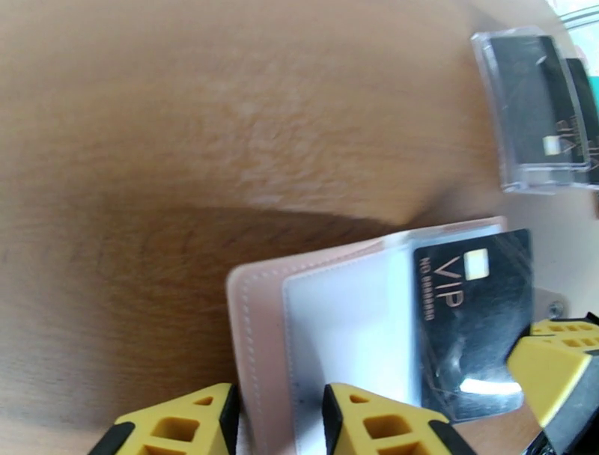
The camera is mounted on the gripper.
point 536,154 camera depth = 13.2 centimeters
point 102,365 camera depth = 8.6 centimeters
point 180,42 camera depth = 8.9 centimeters
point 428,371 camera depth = 10.8 centimeters
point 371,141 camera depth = 11.5 centimeters
